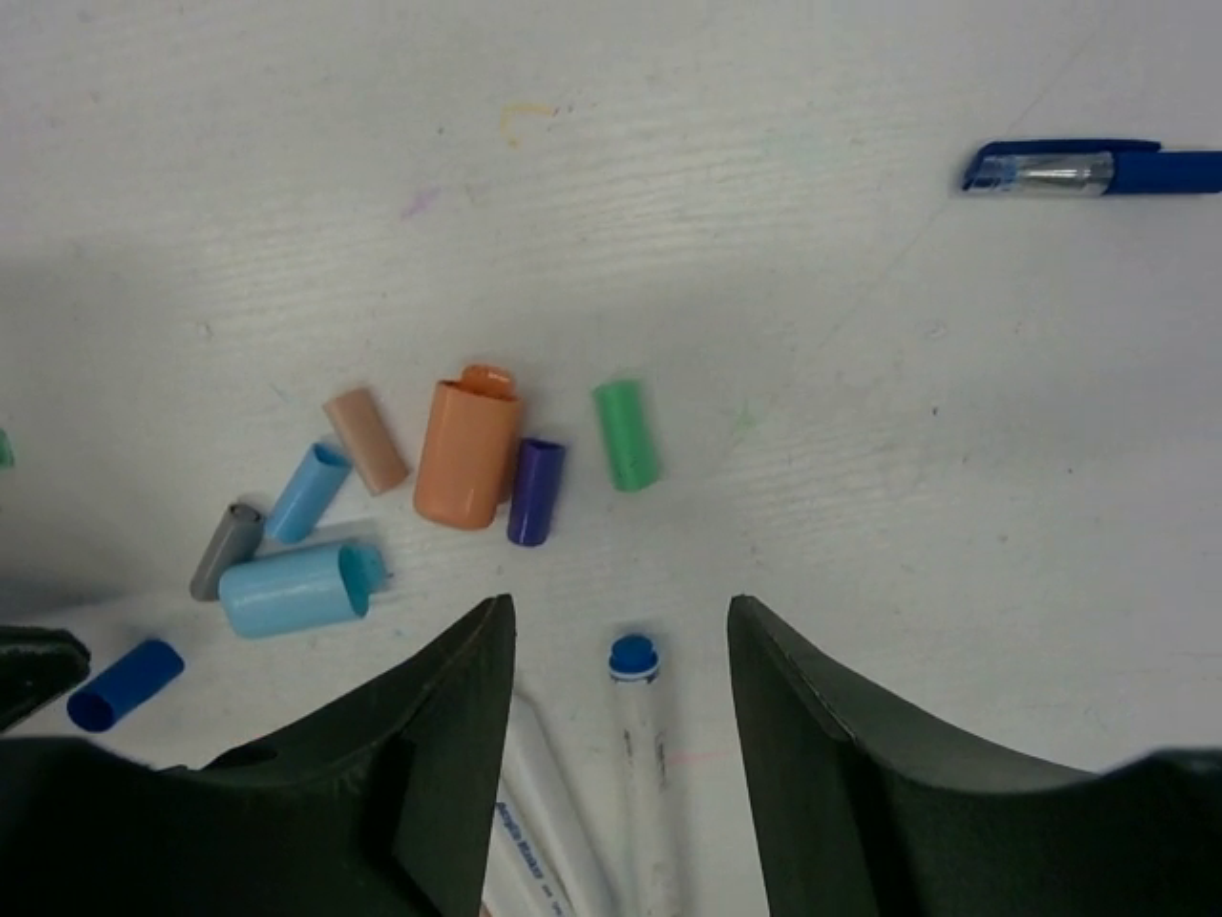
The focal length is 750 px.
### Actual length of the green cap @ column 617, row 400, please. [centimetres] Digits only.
3

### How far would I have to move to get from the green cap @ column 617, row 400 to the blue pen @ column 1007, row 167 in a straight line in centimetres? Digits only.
12

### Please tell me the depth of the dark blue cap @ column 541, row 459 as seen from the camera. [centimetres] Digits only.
21

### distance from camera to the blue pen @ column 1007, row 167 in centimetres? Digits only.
19

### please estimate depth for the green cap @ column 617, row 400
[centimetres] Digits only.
21

